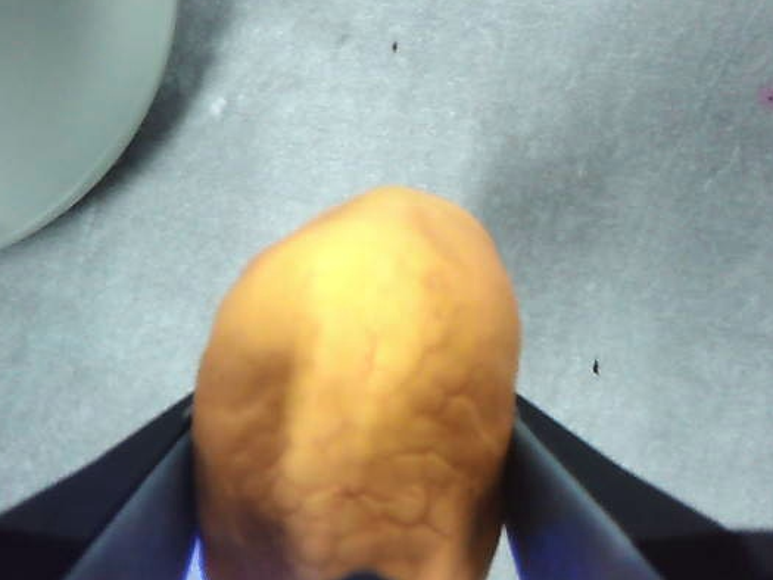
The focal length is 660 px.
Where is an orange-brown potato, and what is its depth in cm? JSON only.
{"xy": [357, 390], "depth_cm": 8.9}
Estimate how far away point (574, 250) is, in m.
0.283
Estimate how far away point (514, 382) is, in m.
0.107
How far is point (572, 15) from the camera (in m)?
0.293
